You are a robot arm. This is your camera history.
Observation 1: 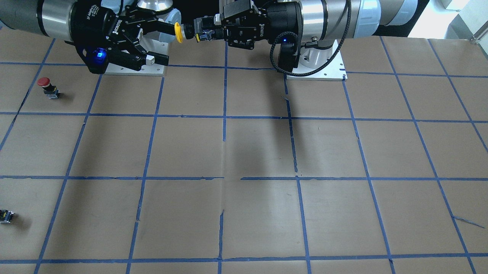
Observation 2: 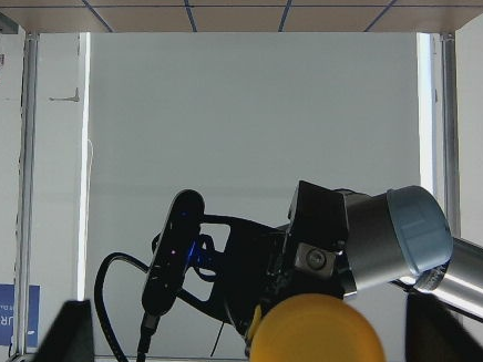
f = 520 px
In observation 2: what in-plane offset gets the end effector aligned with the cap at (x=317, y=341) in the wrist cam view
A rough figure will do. right 3 centimetres; down 2 centimetres
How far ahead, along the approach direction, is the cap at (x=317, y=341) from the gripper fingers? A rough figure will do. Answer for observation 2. 2 centimetres
